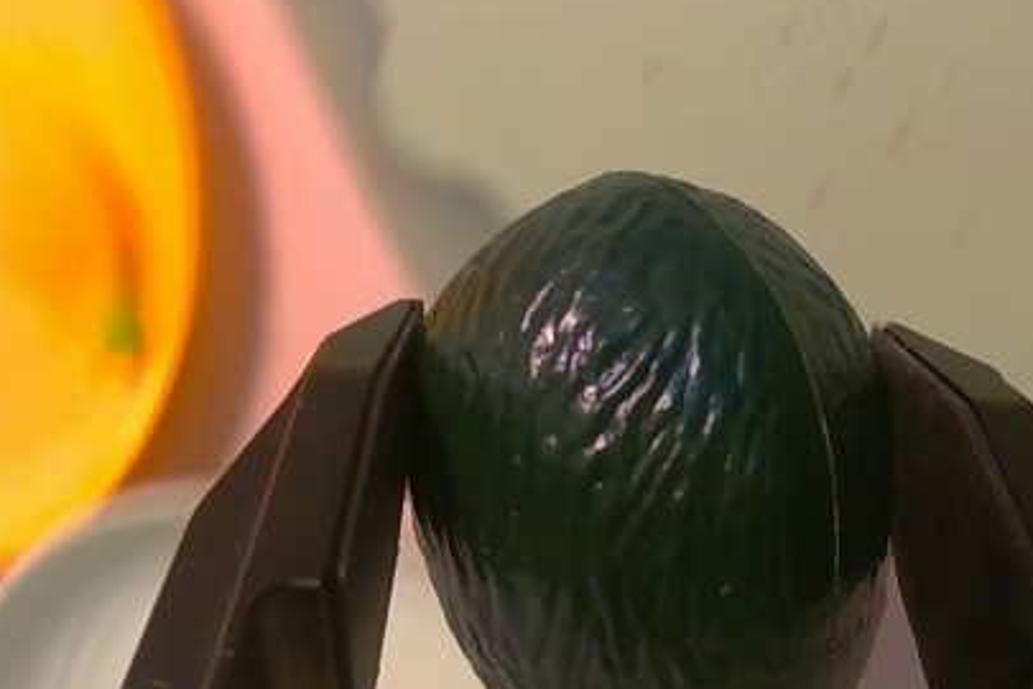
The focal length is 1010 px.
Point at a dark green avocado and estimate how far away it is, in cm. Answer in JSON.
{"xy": [654, 468], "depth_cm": 9.6}
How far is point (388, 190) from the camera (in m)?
0.218
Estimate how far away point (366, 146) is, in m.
0.218
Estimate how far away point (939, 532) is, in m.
0.104
